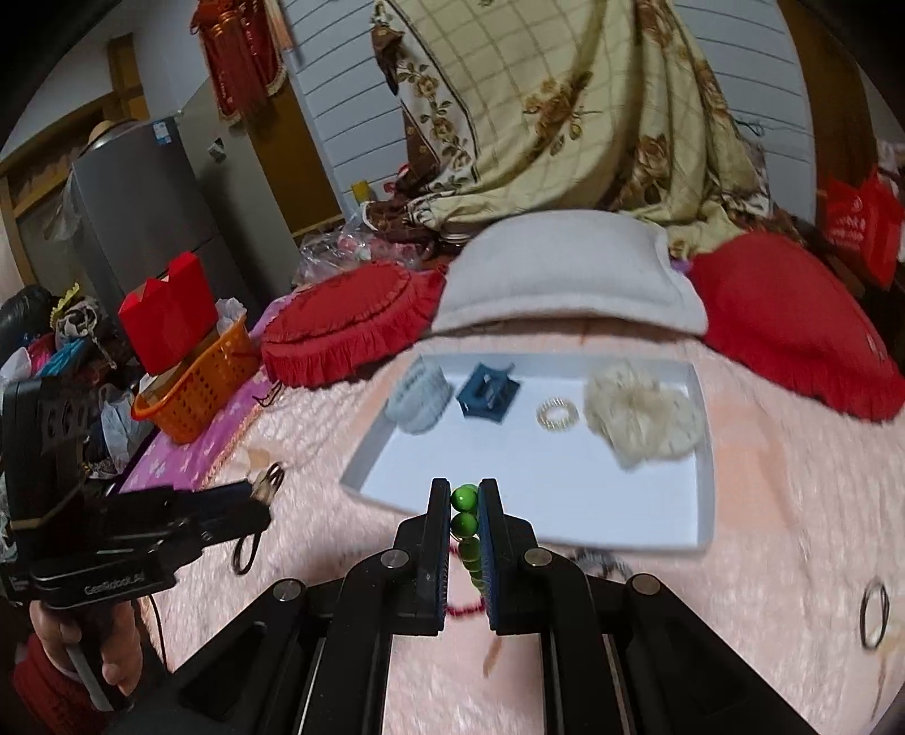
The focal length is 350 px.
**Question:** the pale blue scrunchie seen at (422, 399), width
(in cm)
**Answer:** 6.2 cm

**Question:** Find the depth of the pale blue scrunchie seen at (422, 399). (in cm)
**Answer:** 38.1 cm

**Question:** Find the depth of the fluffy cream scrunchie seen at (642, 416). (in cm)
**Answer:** 27.8 cm

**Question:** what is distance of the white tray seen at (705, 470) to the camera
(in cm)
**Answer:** 24.0 cm

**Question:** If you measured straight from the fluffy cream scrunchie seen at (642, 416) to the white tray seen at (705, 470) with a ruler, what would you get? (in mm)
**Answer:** 77 mm

